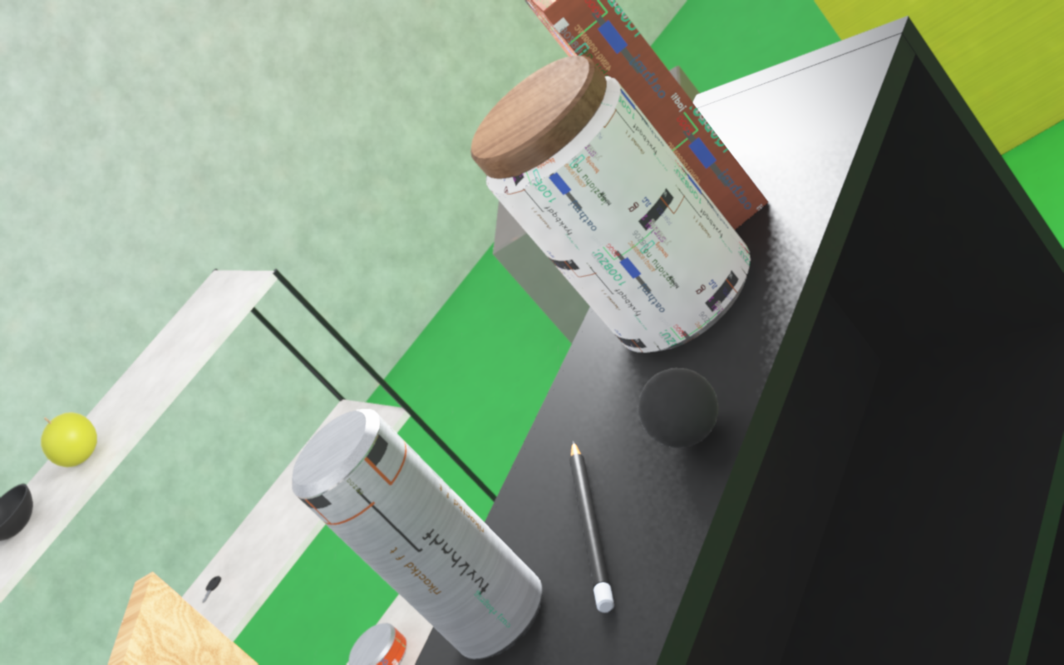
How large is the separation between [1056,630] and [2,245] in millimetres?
3103

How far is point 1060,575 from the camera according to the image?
1329mm

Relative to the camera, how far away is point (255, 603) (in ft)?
7.170

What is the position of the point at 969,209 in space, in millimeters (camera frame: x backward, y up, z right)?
(-1097, 80, 284)

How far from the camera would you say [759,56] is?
4.425 m

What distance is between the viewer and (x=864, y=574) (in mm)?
1086

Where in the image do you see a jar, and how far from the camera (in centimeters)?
(611, 205), 86.8 centimeters

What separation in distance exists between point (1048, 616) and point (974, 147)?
0.435 metres

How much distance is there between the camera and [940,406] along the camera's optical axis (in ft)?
3.794

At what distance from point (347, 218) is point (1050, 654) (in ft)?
10.793

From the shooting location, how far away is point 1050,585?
1.328 meters

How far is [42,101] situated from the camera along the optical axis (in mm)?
3944

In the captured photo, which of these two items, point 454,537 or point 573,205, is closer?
point 454,537

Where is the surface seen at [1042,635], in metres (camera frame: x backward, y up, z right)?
(-1.297, -0.233, 0.392)

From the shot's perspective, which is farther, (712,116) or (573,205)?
(712,116)

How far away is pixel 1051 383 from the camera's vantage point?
1102mm

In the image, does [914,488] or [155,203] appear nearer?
[914,488]

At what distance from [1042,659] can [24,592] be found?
123.13 inches
